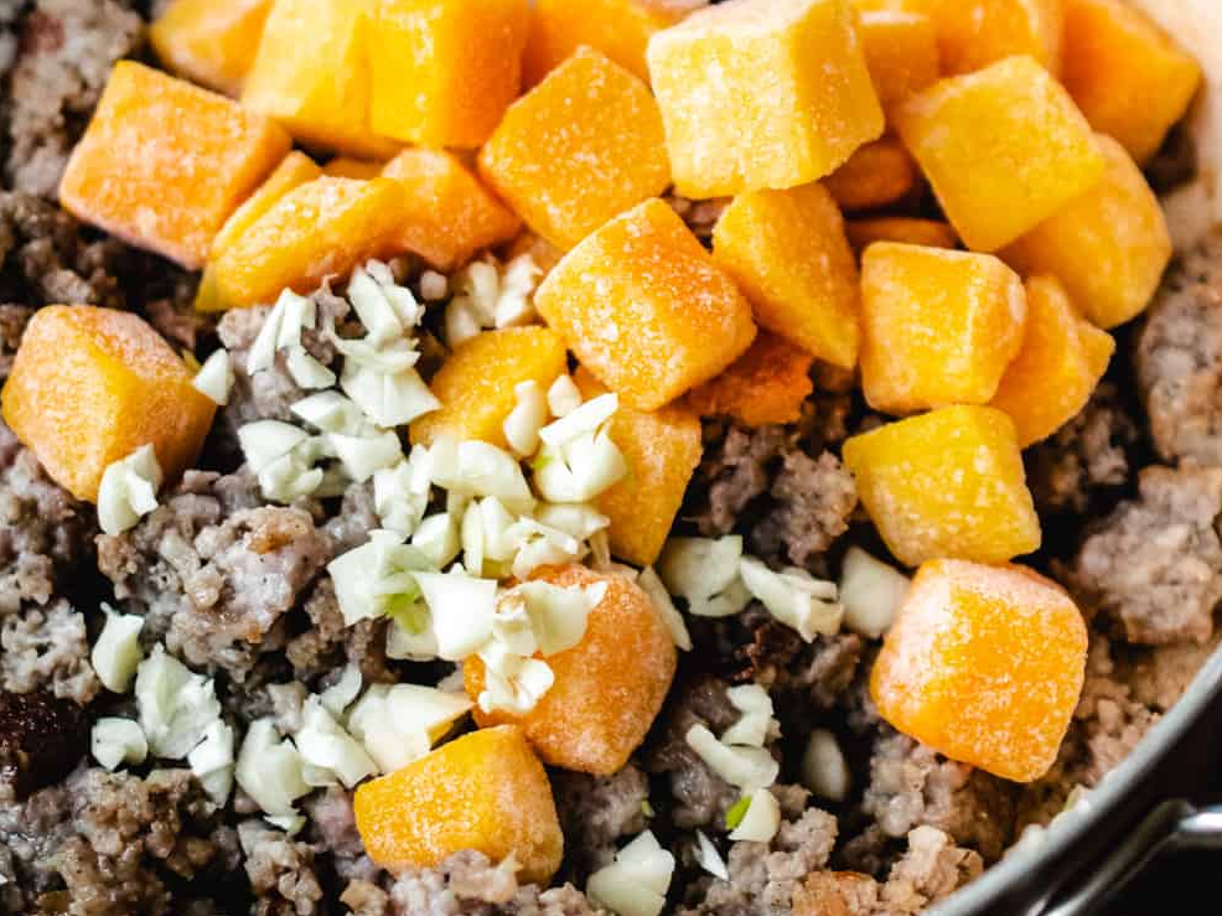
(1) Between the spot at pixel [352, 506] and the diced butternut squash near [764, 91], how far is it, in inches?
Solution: about 2.4 in
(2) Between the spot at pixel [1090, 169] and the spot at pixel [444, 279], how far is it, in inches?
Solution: about 2.7 in
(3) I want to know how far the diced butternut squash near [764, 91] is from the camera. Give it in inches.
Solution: about 12.6 in
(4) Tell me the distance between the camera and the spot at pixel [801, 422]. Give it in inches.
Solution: about 13.0 in
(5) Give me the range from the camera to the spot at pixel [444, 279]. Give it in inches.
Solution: about 13.1 in
